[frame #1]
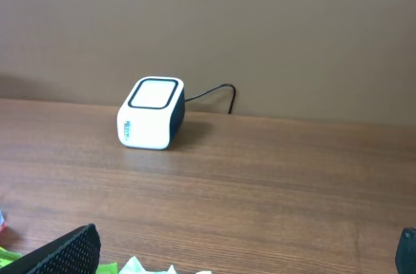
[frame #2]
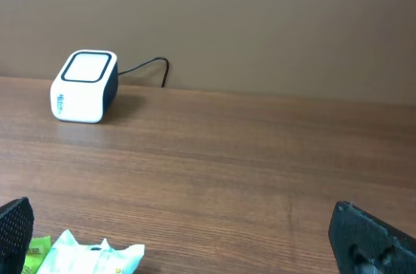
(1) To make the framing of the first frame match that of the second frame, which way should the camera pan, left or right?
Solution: right
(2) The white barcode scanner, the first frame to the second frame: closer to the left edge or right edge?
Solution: left edge
